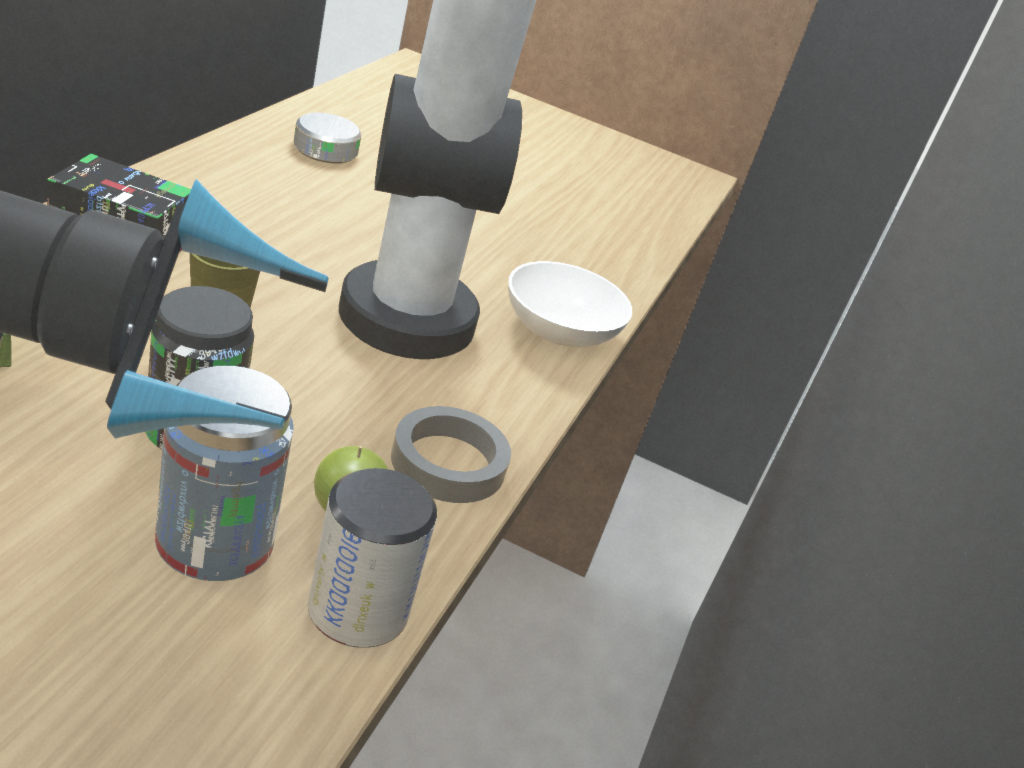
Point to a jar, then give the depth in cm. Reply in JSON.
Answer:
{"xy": [223, 480], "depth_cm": 71.1}

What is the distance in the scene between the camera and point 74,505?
31.41 inches

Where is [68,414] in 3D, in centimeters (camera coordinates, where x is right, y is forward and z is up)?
(-36.3, 87.6, -2.5)

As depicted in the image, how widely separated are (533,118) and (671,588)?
1053 millimetres

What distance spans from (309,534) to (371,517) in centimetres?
14.7

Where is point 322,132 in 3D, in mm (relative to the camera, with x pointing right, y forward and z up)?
(-242, 1367, 321)

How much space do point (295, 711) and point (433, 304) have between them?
47.2 centimetres

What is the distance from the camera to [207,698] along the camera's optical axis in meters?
0.692

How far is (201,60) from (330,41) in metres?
3.007

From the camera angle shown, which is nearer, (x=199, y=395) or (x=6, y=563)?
(x=199, y=395)

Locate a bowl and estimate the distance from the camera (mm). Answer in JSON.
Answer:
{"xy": [568, 304], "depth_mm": 1217}

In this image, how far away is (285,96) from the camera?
1863 millimetres

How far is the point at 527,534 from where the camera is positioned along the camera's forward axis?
2.207 m

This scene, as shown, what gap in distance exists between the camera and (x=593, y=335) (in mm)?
1114

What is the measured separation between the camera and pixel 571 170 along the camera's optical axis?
1.562 meters

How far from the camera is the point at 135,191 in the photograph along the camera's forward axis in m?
1.068

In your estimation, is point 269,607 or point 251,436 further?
point 269,607

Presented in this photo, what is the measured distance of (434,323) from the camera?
41.83 inches

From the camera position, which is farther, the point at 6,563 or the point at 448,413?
the point at 448,413
